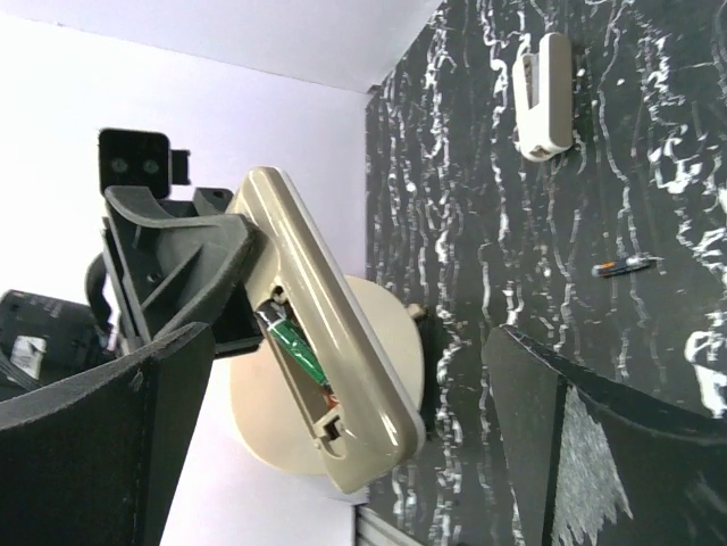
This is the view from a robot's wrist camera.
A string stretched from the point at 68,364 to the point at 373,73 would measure 30 inches.
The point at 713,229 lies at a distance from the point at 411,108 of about 20 inches.
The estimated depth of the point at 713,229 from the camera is 12 inches.
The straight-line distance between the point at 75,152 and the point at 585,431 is 33 inches.
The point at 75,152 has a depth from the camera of 29 inches.
